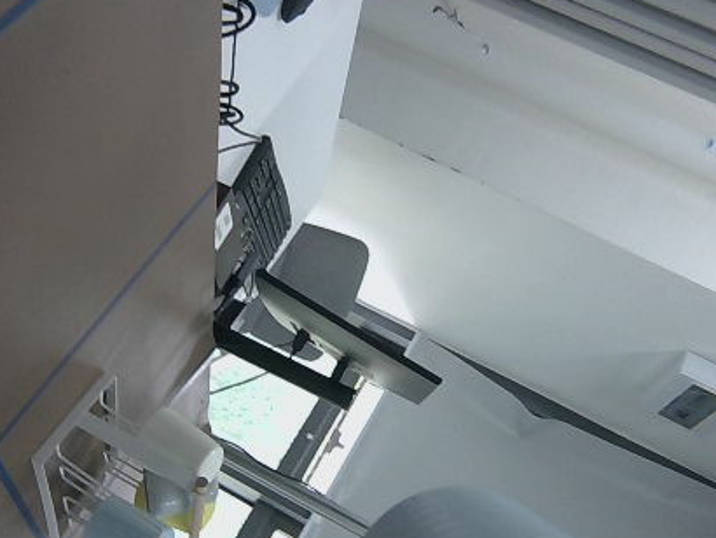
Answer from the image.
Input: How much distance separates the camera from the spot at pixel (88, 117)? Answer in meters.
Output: I'd estimate 0.621 m.
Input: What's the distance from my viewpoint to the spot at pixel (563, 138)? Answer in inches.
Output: Around 104.8 in.
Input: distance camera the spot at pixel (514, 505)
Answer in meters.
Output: Depth: 0.221 m.
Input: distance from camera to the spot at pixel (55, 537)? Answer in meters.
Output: About 0.976 m from the camera.
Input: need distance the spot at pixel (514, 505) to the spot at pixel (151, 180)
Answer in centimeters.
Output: Just about 62.4 cm.
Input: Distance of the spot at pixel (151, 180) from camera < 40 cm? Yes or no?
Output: No.
